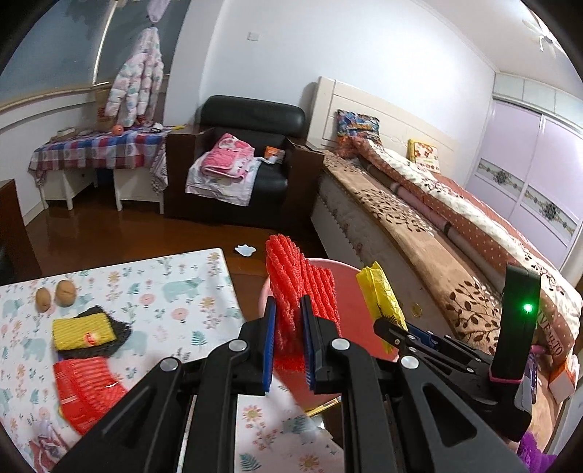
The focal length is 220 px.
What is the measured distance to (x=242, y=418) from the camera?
0.18m

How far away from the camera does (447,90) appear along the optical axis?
59.98 inches

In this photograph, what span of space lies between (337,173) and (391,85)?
4.459 ft

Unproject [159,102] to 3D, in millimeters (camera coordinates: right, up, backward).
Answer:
(-1067, 1185, -1331)

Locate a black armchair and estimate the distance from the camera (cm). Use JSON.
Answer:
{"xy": [240, 163], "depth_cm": 114.9}

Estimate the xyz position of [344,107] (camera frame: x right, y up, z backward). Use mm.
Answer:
(446, 1137, -1534)

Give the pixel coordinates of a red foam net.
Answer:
(299,287)

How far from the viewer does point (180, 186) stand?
1.16m

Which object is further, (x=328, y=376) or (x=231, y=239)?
(x=231, y=239)

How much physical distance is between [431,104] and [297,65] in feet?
4.67

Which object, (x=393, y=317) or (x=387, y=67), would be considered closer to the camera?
(x=393, y=317)

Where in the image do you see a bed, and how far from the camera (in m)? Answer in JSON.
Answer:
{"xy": [437, 233], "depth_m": 0.706}

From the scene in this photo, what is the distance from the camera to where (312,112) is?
5.152 ft

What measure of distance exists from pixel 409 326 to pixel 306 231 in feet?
4.21

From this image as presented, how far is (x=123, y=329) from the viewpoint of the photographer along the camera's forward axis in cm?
20.4

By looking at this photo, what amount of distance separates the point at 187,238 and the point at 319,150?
2.970 feet

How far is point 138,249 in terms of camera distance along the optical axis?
1.01m

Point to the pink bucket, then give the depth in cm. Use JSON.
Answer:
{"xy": [349, 327], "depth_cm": 41.6}

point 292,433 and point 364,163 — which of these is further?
point 364,163

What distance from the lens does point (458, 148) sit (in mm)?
1895

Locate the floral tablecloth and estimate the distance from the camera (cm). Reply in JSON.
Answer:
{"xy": [175, 291], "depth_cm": 30.0}

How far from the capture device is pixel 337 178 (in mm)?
1081
